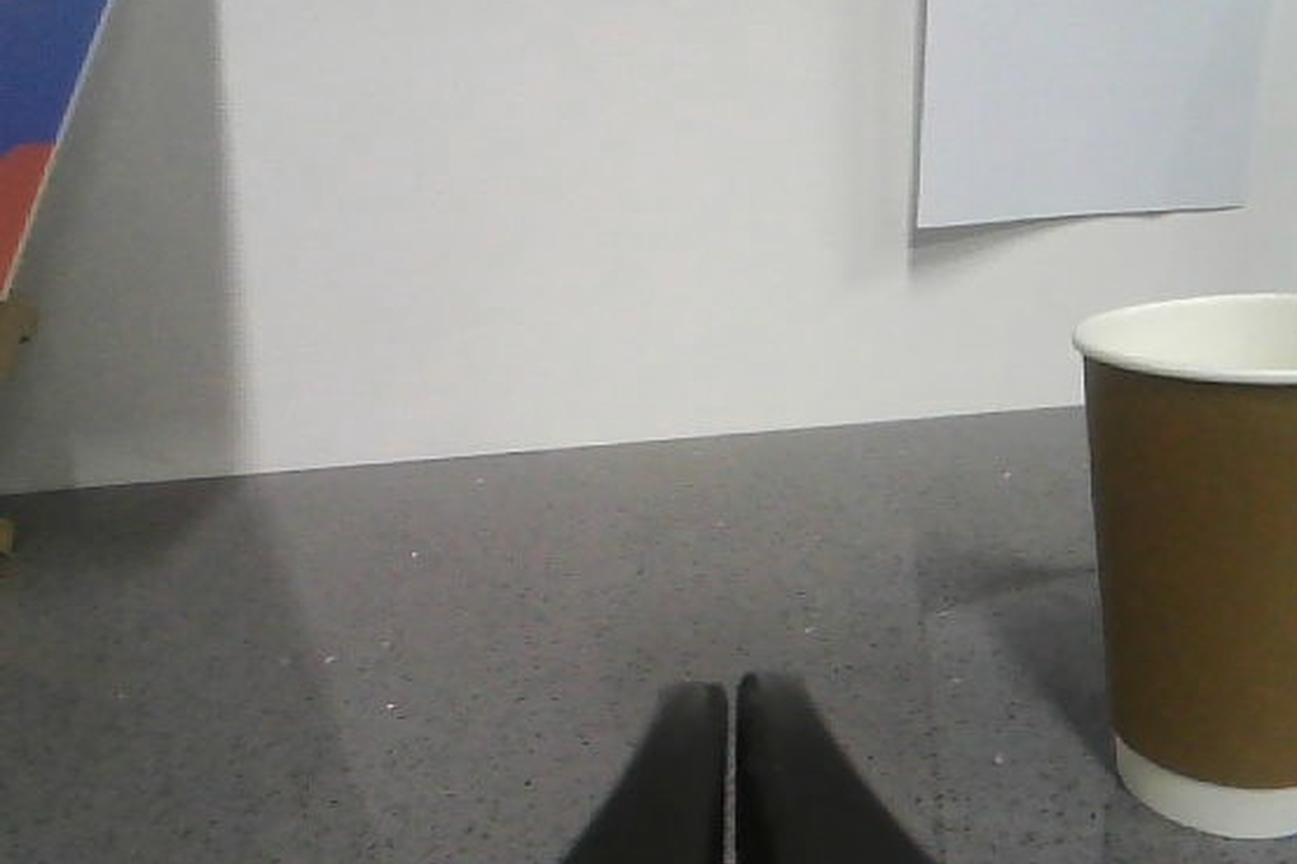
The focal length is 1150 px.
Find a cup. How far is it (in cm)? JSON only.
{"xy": [1258, 560], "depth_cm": 28.3}
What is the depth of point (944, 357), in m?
0.70
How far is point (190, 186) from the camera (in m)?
0.64
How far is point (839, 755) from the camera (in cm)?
9.7
